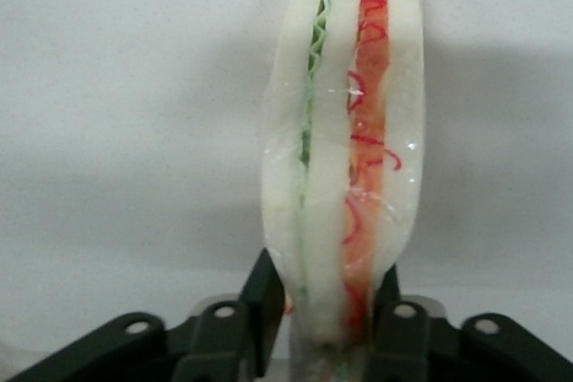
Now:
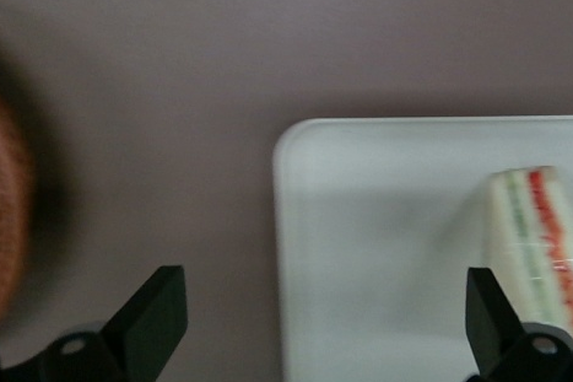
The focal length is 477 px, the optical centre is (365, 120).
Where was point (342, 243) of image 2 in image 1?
[30, 86]
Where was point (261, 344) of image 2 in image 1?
out of view
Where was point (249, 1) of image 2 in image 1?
out of view
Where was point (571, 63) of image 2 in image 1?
out of view
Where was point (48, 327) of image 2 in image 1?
out of view
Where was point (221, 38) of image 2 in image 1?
out of view
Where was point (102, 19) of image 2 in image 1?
out of view
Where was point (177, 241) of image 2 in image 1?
out of view
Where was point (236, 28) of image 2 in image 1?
out of view
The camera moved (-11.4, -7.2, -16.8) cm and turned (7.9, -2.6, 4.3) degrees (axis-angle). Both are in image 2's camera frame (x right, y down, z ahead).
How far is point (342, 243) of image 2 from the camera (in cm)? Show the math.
In image 1: (30, 86)
Lens distortion: small
Corrected for the turn = (30, 86) rotated by (-7.9, 2.6, -4.3) degrees = (61, 176)
Disparity in x = 61 - 342 = -281 px
Pixels from centre = 61 - 365 = -304 px
Depth = (focal length * move right - pixels from centre * move ahead) / disparity = (477 * (-11.4) - (-304) * (-16.8)) / (-281) = (-5437.8 - 5107.2) / (-281) = -10545 / (-281) = 37.5 cm
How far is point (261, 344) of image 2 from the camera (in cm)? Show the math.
In image 1: out of view, so can't triangulate
Estimated depth ≈ 38.9 cm
